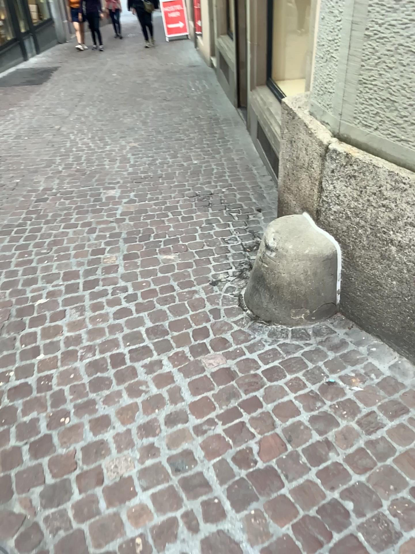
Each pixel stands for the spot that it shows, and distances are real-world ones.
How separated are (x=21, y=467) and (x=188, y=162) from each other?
3.06m

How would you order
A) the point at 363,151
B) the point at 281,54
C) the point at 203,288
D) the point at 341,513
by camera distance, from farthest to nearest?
the point at 281,54 → the point at 203,288 → the point at 363,151 → the point at 341,513

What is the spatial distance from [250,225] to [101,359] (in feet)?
4.56

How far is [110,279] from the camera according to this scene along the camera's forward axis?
8.44ft

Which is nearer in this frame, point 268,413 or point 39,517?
point 39,517

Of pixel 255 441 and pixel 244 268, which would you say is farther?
pixel 244 268

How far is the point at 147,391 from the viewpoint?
1.83m

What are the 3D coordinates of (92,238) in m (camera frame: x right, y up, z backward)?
(-0.75, 0.22, -3.02)

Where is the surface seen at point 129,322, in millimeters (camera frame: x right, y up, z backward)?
(-373, -249, -2225)

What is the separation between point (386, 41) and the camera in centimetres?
149

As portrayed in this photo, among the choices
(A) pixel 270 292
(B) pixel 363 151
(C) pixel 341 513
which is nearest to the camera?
(C) pixel 341 513

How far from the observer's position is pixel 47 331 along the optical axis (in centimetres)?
224

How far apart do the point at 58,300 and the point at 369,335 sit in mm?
1570

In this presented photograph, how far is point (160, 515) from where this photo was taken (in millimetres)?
1396

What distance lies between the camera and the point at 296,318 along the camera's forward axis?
2068 millimetres

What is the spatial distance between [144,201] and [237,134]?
1.71 meters

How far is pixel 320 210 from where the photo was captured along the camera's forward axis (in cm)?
207

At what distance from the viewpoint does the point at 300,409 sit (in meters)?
1.68

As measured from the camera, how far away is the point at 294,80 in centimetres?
423

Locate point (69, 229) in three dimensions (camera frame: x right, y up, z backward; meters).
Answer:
(-0.95, 0.29, -3.16)

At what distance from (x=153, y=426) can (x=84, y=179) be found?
2.79 metres

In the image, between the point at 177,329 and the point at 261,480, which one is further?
the point at 177,329

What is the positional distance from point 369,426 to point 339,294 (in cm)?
67
